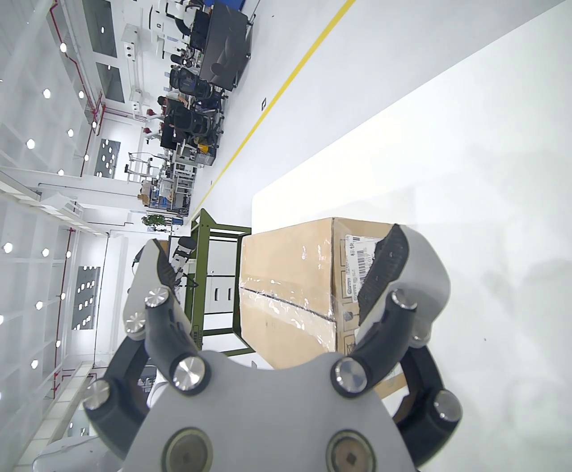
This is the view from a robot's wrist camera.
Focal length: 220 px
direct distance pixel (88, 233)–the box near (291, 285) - 772.1 centimeters
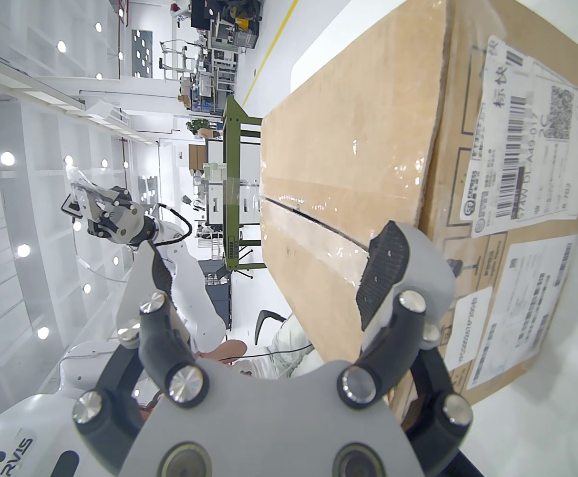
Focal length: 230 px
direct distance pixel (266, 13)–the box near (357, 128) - 407.9 centimeters
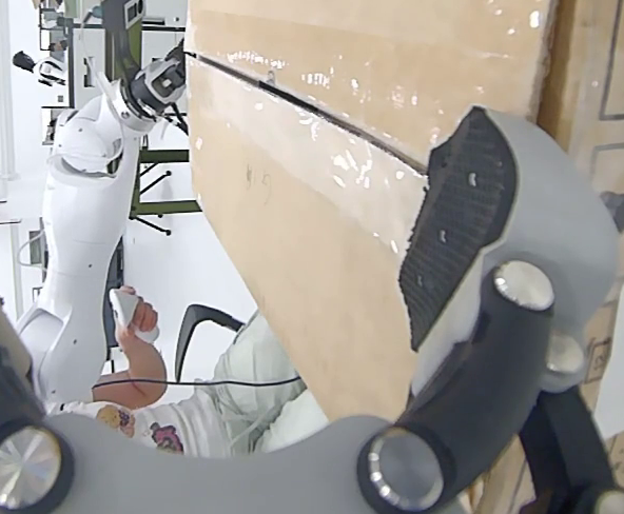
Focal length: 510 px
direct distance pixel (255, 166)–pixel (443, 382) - 19.5 centimeters
